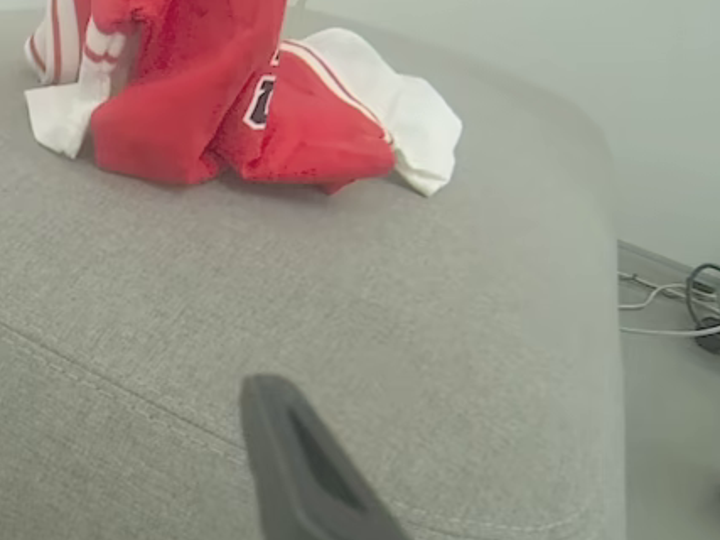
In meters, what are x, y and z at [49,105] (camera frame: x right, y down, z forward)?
(-0.140, -0.079, 0.372)

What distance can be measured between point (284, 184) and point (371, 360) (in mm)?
125

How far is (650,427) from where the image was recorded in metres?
1.196

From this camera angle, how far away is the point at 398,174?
479mm

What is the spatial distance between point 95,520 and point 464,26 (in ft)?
4.839

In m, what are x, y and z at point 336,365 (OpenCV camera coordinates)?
(-0.008, 0.034, 0.306)

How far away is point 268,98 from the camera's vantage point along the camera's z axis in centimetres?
38.3

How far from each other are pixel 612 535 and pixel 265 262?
0.159m

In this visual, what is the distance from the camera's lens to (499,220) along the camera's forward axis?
482mm

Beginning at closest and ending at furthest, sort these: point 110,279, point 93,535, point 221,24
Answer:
point 93,535 < point 110,279 < point 221,24

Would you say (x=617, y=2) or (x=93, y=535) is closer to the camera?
(x=93, y=535)

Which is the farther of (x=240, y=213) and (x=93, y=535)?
(x=240, y=213)

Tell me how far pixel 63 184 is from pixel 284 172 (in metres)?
0.101

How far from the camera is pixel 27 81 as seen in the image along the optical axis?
430mm

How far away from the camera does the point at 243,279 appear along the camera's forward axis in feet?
1.073

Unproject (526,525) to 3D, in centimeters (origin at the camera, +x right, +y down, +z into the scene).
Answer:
(5.3, 8.3, 29.0)

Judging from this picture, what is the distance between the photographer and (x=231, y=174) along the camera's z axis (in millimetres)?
396

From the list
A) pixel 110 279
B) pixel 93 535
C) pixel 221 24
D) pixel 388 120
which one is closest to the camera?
pixel 93 535

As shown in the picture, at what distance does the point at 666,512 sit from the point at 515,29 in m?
0.897

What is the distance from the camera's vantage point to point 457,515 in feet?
0.917

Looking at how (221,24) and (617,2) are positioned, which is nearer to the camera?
(221,24)

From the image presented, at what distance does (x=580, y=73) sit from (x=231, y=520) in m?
1.448

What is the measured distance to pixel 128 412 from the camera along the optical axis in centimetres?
27.0
